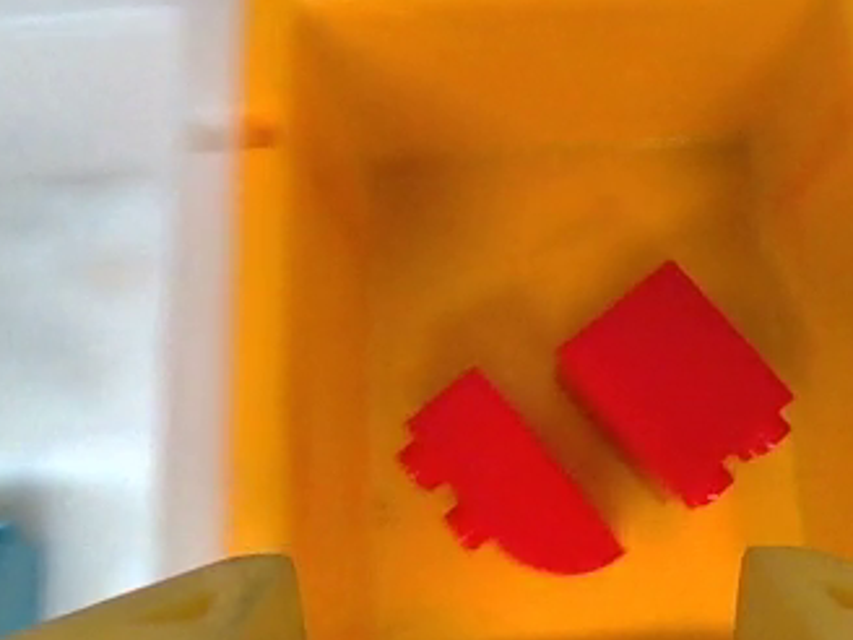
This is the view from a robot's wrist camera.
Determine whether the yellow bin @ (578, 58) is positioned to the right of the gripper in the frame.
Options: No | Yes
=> Yes
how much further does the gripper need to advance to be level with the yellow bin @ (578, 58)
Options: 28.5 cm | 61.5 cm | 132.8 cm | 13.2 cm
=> 13.2 cm
